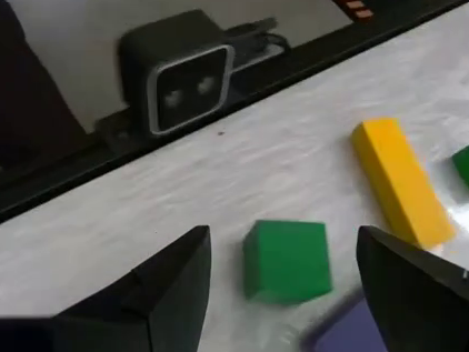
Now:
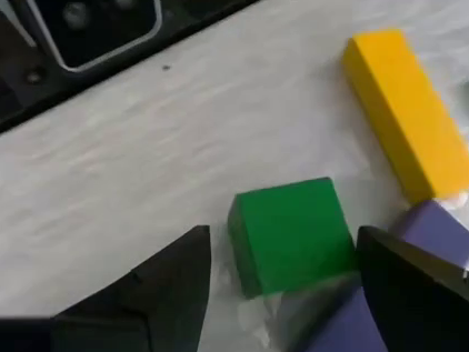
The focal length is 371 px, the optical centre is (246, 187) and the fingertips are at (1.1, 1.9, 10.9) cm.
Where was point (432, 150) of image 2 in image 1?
[417, 208]
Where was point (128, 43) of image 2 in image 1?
[199, 115]
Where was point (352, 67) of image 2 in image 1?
[359, 143]
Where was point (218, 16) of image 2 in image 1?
[261, 95]
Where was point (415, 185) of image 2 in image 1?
[403, 234]
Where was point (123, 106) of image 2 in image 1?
[189, 161]
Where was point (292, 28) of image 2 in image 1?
[315, 108]
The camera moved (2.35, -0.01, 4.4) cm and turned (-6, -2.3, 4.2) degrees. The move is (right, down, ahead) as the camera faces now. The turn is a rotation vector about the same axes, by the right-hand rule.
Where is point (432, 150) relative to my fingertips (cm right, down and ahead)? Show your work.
In image 1: (417, 208)
Lens distortion: small
Corrected for the turn = (417, 208) rotated by (6, 2.3, -4.2) degrees = (435, 156)
Parallax in y = 156 - 150 = 6 px, too small to triangulate
Depth ≈ 13.1 cm
Right of the camera = (x - centre x) × depth / focal length = (432 - 246) × 13.1 / 371 = 6.6 cm
Down from the camera = (y - centre y) × depth / focal length = (150 - 187) × 13.1 / 371 = -1.3 cm
From the fingertips = (right, down, depth) - fingertips = (6.6, -1.3, 13.1) - (1.1, 1.9, 10.9) = (5.5, -3.2, 2.2) cm
Would the fingertips close on that exact spot? no
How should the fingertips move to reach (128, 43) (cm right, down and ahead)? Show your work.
In image 1: (199, 115)
Lens distortion: small
Corrected for the turn = (199, 115) rotated by (6, 2.3, -4.2) degrees = (206, 77)
Parallax in x = 206 - 128 = 78 px
Pixels from centre = 206 - 246 = -40 px
Depth = (focal length × move right - pixels from centre × move ahead) / parallax = (371 × 2.35 - (-40) × 4.4) / 78 = (871.85 - (-176)) / 78 = 1047.85 / 78 = 13.4 cm
Right of the camera = (x - centre x) × depth / focal length = (128 - 246) × 13.4 / 371 = -4.3 cm
Down from the camera = (y - centre y) × depth / focal length = (43 - 187) × 13.4 / 371 = -5.2 cm
From the fingertips = (right, down, depth) - fingertips = (-4.3, -5.2, 13.4) - (1.1, 1.9, 10.9) = (-5.4, -7.1, 2.5) cm
Would the fingertips close on that exact spot? no
